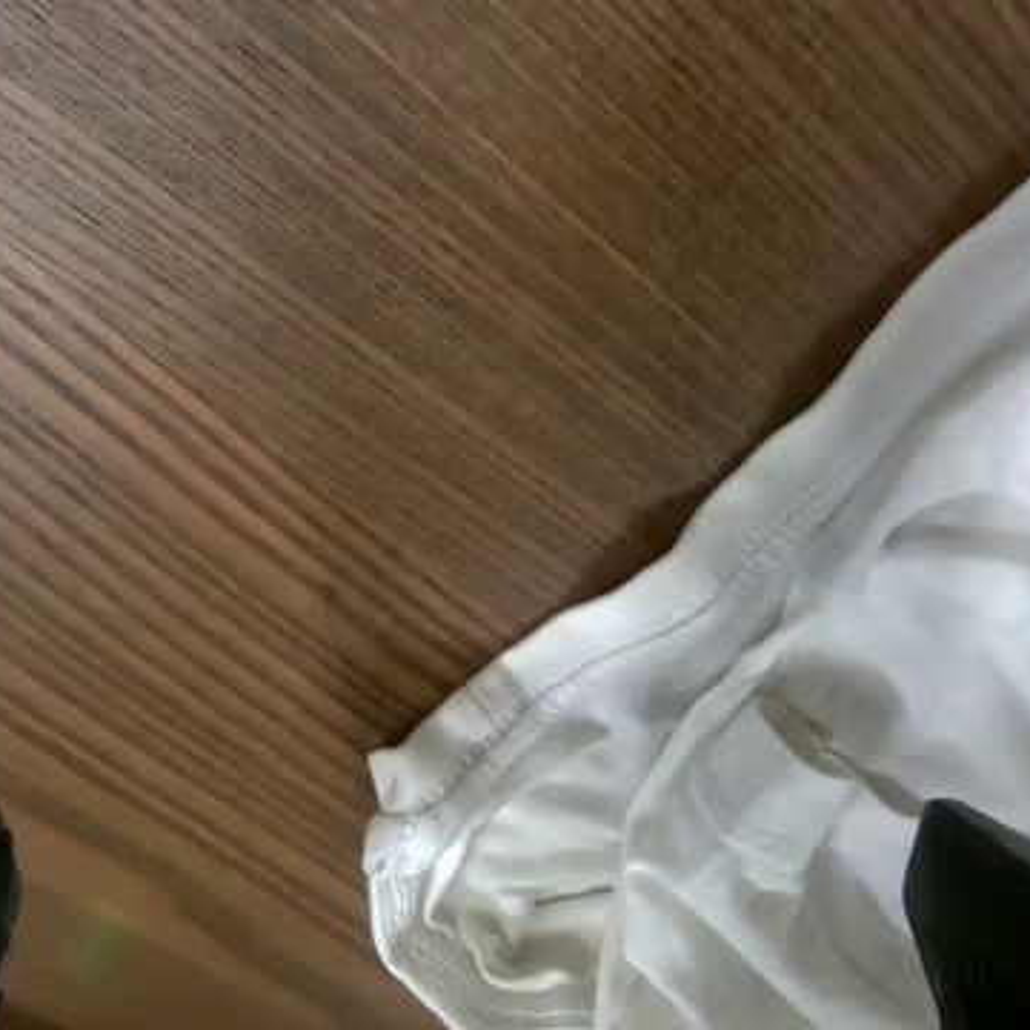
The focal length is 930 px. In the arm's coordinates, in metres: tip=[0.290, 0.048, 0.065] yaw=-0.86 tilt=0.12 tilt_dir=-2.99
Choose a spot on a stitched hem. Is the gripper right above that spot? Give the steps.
Stitched hem: at (699, 585)
Going straight down, the gripper lands at: (495, 472)
Offset right in the image: about 0.037 m
Offset up in the image: about -0.017 m
Image right, in the arm's axes = (cos(yaw), sin(yaw)) = (cos(-0.86), sin(-0.86)) = (0.652, -0.758)
Image up, in the arm's axes = (-sin(yaw), cos(yaw)) = (0.758, 0.652)
Move = offset right * image right + offset up * image up = 0.037 * (0.652, -0.758) + (-0.017) * (0.758, 0.652) = (0.011, -0.039) m
Goal = tip + move = (0.290, 0.048) + (0.011, -0.039) = (0.301, 0.009) m
Length of the move = sqrt(0.011^2 + (-0.039)^2) = 0.041 m
Lined up (within 0.02 m)? 0.041 >= 0.02, so no
